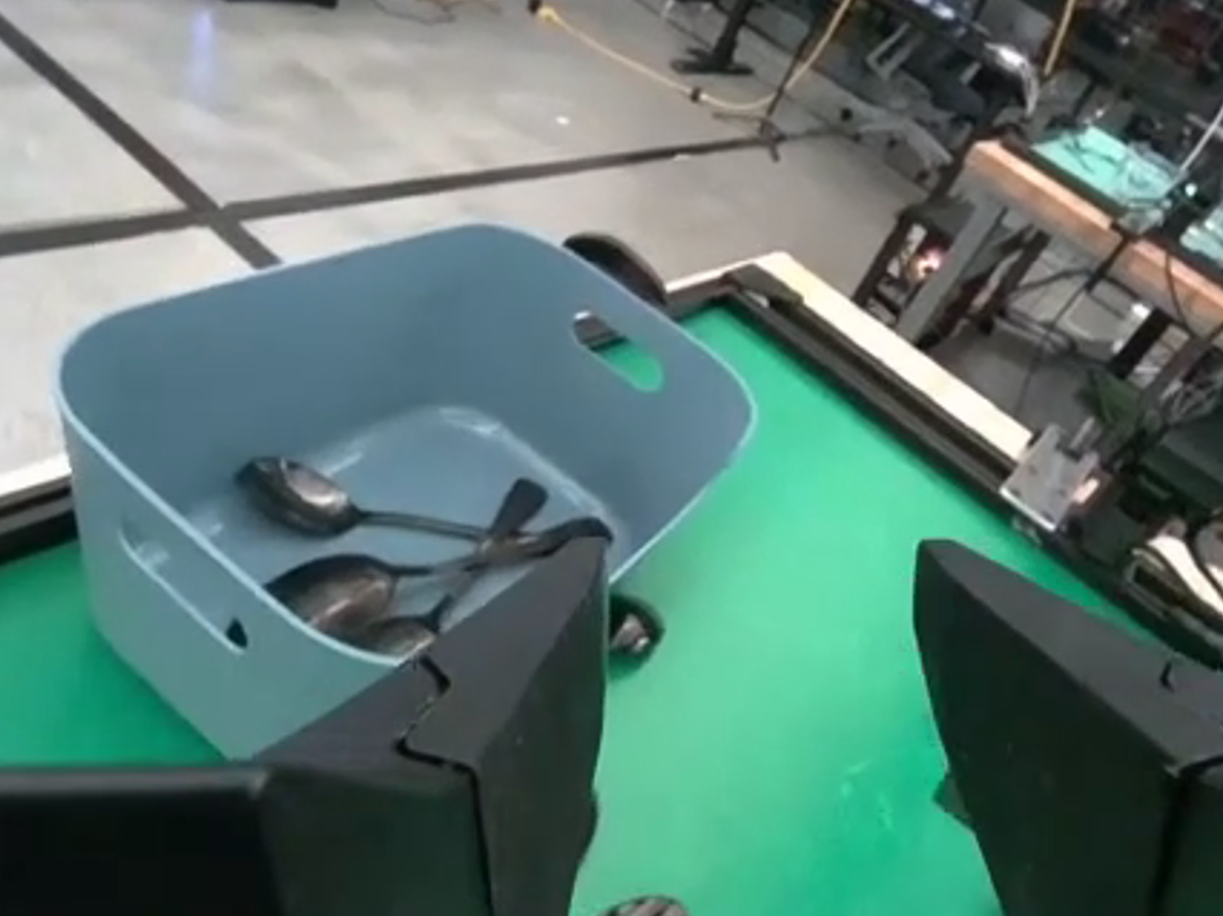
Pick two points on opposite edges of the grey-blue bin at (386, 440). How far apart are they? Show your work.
Physical size ≈ 27.8 cm
Edge pixels: (90, 575), (655, 312)
Size in pixels = √((655 − 90)² + (575 − 312)²) = 623 px
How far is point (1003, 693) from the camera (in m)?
0.083
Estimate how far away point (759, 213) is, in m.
3.371
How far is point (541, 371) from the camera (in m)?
0.518
